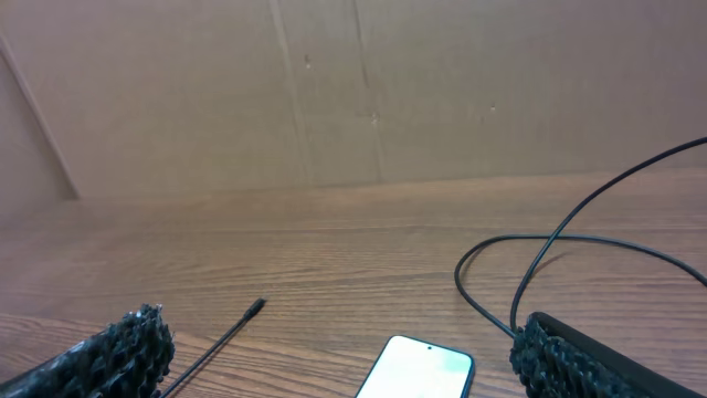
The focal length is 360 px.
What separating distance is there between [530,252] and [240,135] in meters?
0.550

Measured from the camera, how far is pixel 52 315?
0.472m

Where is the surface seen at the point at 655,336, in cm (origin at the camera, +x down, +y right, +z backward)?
(10.5, 23.2, -27.0)

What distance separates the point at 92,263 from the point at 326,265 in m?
0.424

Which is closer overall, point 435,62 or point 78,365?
point 78,365

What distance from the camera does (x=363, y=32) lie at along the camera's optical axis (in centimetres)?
55.1

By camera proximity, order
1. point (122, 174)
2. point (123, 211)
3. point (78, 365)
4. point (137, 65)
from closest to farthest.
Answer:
point (78, 365) → point (137, 65) → point (123, 211) → point (122, 174)

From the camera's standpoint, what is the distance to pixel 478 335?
305 millimetres

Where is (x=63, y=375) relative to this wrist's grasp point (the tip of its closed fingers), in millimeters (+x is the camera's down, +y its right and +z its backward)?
(-4, -49, 33)

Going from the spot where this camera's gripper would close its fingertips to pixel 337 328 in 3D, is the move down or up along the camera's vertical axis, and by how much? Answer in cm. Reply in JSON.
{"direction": "down", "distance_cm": 9.2}

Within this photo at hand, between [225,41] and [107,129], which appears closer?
[225,41]

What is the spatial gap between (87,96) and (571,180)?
97.0cm

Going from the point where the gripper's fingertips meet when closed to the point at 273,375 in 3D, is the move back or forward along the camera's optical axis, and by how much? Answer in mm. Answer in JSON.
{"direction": "forward", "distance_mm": 216}

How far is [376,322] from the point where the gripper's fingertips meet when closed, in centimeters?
26.3

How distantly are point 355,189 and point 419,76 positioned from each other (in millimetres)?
217

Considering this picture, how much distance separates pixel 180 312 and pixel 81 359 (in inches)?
15.73

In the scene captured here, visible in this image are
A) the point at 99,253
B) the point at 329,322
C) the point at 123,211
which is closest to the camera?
the point at 329,322

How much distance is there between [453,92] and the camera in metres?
0.543

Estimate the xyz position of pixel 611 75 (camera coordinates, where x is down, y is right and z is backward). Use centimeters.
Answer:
(-16.0, 34.4, -46.7)

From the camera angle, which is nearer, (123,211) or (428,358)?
(428,358)

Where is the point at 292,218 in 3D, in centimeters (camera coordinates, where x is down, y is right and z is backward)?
(3.4, -9.4, -58.6)

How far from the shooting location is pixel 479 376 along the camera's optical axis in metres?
0.271

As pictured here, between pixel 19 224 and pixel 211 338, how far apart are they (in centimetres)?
84.2

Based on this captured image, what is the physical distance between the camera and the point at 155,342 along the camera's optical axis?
0.087m

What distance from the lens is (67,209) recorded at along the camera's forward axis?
906 mm

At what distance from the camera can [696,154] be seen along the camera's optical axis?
471mm

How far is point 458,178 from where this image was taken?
0.592 m
